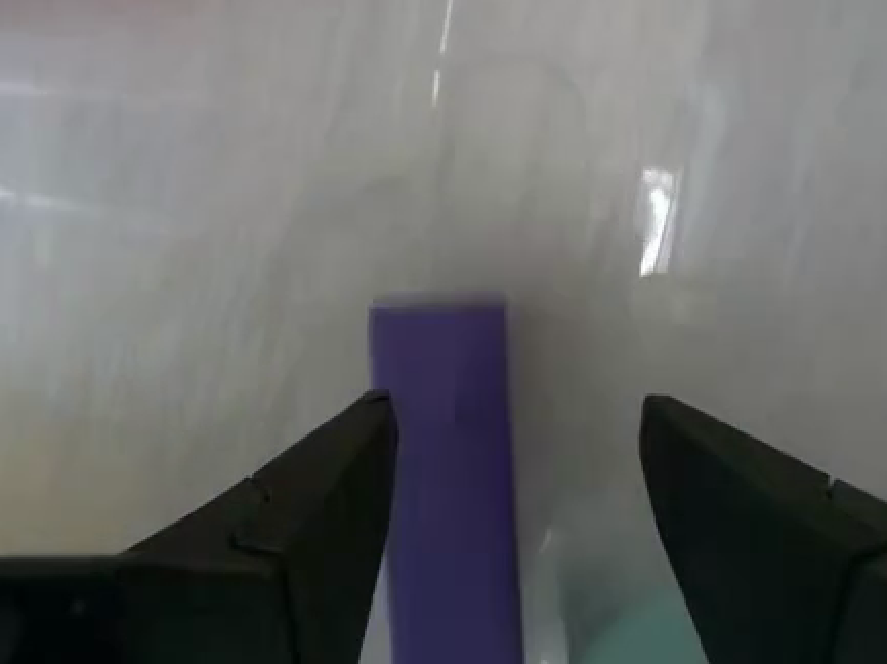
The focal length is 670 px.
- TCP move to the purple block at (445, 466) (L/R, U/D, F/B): 1.3 cm to the left, 1.0 cm down and 0.2 cm forward
